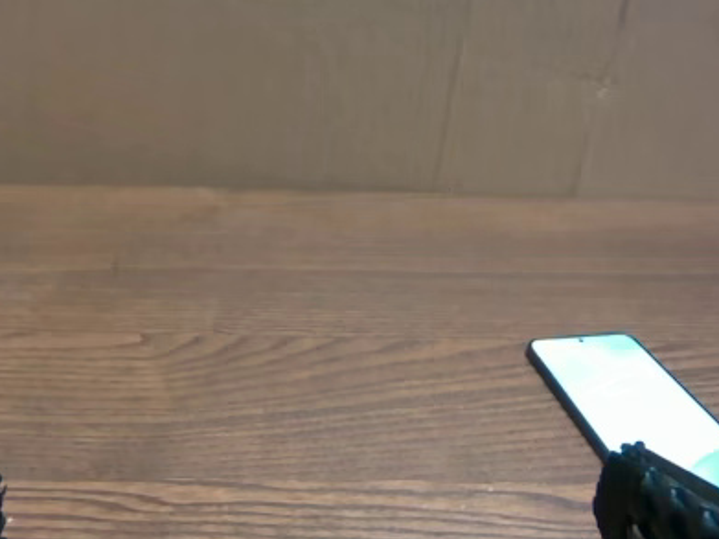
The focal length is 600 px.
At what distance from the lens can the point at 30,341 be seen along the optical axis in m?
0.367

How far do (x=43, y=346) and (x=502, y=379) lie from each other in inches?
11.48

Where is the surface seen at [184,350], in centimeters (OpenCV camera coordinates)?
(-11.3, 5.2, 37.5)

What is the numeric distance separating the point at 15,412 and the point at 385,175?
419mm

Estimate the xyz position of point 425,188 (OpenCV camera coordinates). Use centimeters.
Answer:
(6.7, -8.4, 63.6)

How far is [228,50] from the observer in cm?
54.5

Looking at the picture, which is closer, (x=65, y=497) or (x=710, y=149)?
(x=65, y=497)

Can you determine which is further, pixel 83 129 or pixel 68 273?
pixel 83 129

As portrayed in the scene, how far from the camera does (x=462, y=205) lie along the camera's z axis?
2.000ft

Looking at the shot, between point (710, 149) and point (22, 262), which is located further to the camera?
point (710, 149)

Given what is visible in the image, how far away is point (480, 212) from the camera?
23.43 inches

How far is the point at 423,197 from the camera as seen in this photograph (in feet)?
2.022

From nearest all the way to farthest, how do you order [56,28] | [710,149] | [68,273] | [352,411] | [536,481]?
[536,481]
[352,411]
[68,273]
[56,28]
[710,149]

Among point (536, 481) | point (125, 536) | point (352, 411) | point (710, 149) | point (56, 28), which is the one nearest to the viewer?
point (125, 536)

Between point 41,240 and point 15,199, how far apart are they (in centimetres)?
9.8

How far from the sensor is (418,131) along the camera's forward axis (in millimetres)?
604

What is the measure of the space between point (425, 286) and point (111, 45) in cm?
36.2

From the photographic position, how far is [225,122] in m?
0.579

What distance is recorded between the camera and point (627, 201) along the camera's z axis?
651mm

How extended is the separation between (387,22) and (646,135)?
28.7 cm

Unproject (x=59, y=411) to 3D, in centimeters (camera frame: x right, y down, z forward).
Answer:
(-16.9, 8.0, 31.8)

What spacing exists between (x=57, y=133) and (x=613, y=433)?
1.775 ft

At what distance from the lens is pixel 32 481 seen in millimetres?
278
